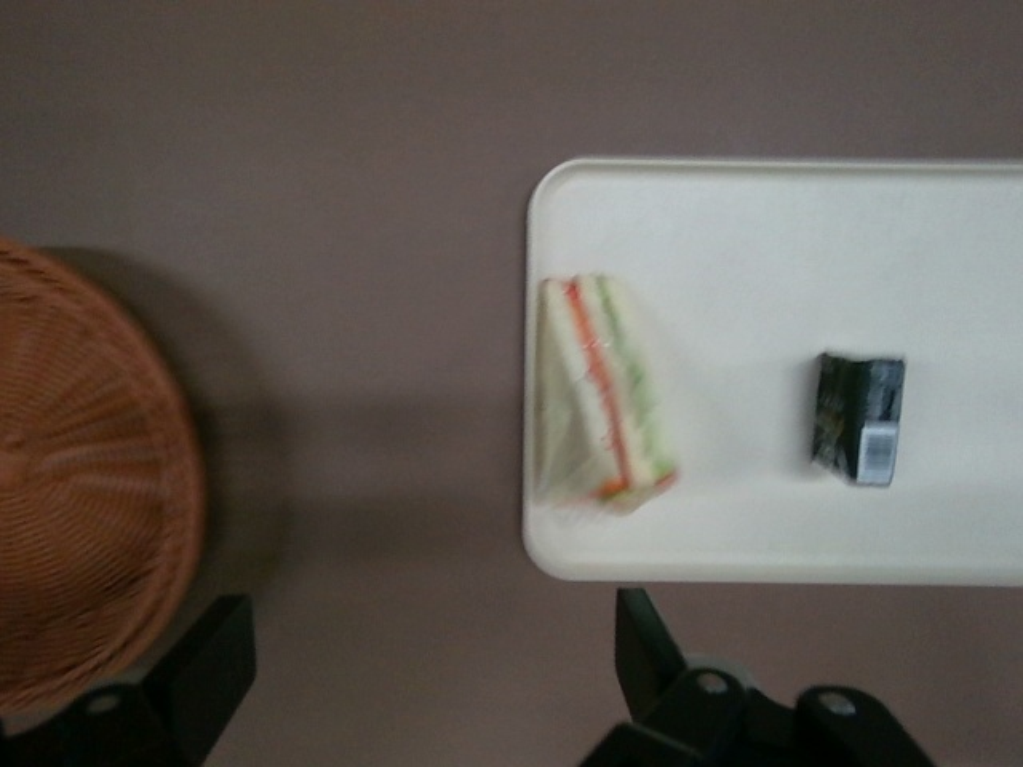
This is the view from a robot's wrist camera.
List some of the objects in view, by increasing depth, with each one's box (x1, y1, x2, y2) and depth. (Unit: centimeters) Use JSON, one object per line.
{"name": "small black box", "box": [812, 353, 905, 486], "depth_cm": 34.2}
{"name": "wrapped sandwich", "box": [534, 275, 676, 511], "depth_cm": 38.4}
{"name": "white tray", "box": [523, 158, 1023, 585], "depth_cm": 38.8}
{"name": "brown wicker basket", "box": [0, 240, 205, 716], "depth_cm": 40.4}

